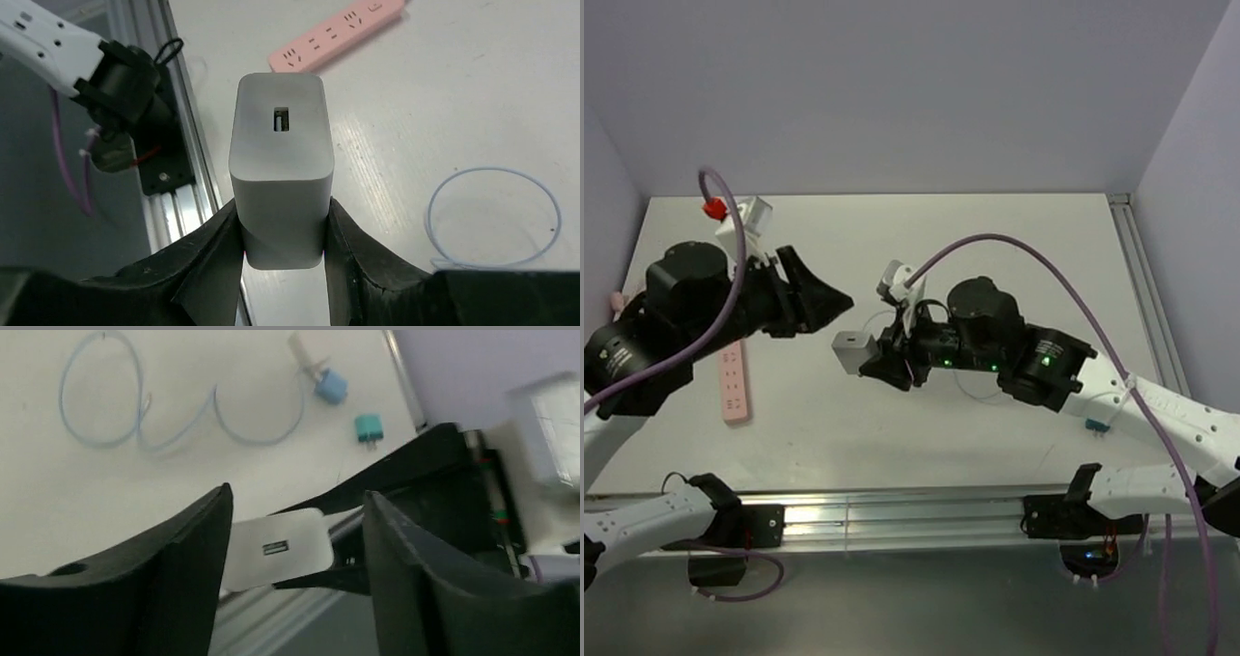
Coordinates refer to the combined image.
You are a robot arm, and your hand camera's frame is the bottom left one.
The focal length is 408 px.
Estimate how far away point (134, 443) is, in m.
0.470
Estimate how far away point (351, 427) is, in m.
0.697
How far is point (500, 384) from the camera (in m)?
0.747
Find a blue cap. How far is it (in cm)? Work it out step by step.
Location: (332, 386)
Endpoints: (320, 379), (346, 397)
Apparent size = √((346 − 320)² + (397 − 379)²) = 32 px
Real size ≈ 5.2 cm
Distance = focal length × real size / apparent size = 408 × 5.2 / 32 = 66.3 cm
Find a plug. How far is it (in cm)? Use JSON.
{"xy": [305, 351], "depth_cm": 63.4}
